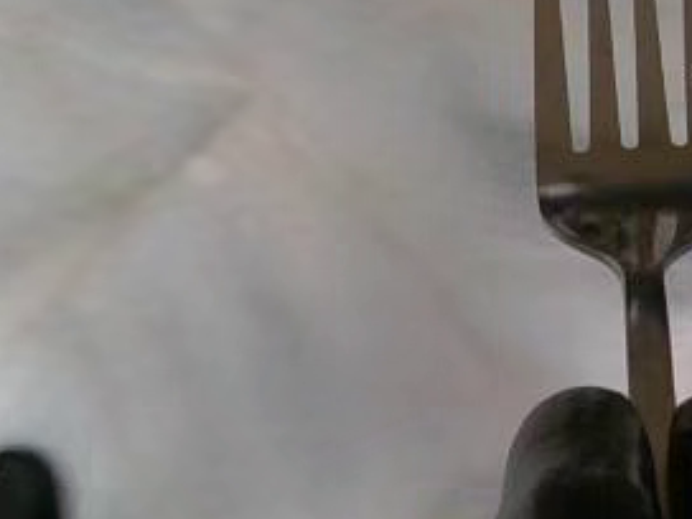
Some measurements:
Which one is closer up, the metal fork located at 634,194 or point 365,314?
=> the metal fork located at 634,194
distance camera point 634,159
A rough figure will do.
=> about 122 mm
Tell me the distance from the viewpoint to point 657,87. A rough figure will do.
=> about 128 mm
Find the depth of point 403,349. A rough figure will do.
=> about 640 mm
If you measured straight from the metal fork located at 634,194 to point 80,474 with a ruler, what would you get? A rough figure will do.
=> about 605 mm
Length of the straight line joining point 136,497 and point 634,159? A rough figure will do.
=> about 589 mm
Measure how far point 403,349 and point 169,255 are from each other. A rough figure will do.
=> about 163 mm
